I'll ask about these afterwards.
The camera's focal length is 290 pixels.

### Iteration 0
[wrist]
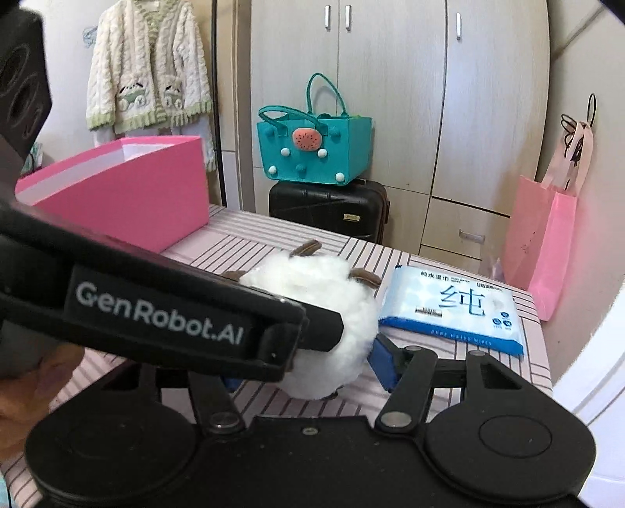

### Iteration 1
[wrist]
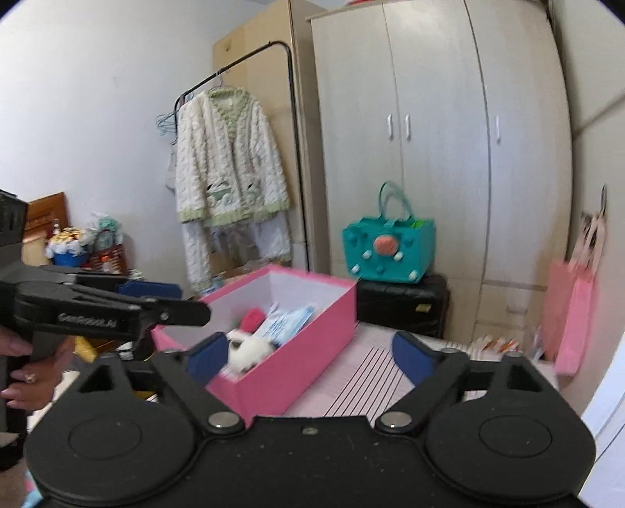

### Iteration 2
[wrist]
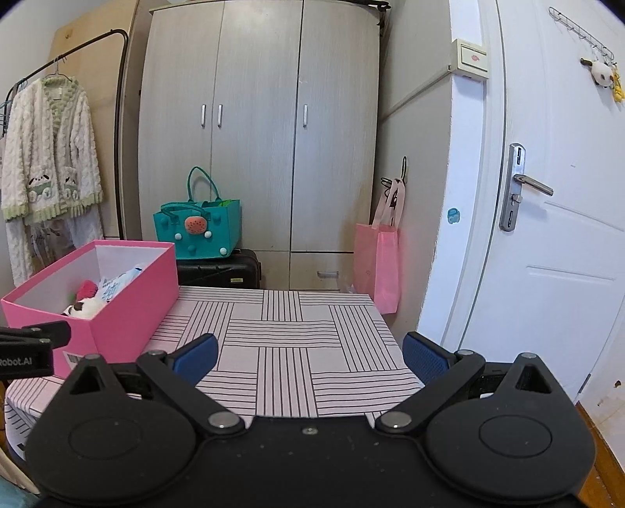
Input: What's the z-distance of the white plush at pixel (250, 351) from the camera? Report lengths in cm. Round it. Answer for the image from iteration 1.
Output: 41 cm
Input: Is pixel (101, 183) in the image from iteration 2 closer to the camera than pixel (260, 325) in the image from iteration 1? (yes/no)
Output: no
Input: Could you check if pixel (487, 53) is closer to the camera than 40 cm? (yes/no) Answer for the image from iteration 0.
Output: no
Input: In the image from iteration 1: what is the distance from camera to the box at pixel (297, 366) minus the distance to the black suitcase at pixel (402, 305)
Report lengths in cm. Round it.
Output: -64 cm
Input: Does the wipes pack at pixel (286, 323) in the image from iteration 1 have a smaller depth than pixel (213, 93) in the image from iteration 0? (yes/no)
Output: yes
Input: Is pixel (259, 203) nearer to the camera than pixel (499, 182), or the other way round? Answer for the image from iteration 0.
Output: pixel (499, 182)
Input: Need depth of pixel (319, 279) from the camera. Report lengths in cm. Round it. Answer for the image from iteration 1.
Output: 55 cm
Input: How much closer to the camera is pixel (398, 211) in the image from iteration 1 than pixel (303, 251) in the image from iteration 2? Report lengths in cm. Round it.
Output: 19 cm
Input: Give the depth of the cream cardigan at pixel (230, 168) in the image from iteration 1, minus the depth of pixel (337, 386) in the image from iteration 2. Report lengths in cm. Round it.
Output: 88 cm
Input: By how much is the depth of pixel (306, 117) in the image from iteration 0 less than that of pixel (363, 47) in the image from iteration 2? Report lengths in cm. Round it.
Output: 30 cm
